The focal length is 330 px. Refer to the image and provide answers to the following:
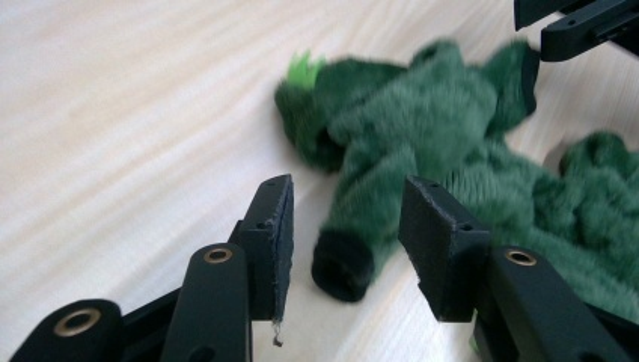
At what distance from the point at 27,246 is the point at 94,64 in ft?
0.40

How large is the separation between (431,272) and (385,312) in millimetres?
93

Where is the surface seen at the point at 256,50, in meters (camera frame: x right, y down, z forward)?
(-0.046, -0.096, 0.239)

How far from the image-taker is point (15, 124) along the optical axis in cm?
17.8

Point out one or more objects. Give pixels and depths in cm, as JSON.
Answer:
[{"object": "dark sleeve cuff", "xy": [342, 264], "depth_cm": 14.1}, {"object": "bright green tag", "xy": [303, 70], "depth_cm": 23.0}]

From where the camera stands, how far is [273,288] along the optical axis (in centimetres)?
7.6

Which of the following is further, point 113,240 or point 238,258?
point 113,240

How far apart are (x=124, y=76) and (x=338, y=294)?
0.19 metres

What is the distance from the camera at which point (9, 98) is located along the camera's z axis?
18.5 cm

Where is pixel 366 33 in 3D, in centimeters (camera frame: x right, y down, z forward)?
(3.9, -12.2, 27.1)

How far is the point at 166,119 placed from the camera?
19.6cm

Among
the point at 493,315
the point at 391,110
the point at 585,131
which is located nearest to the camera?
the point at 493,315

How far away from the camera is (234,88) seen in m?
0.22

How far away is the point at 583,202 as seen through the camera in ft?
0.60

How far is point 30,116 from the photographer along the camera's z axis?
182 millimetres

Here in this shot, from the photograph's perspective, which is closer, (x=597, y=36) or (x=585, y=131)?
(x=597, y=36)

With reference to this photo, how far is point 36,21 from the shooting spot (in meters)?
0.22

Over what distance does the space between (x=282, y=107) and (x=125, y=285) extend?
0.13 m
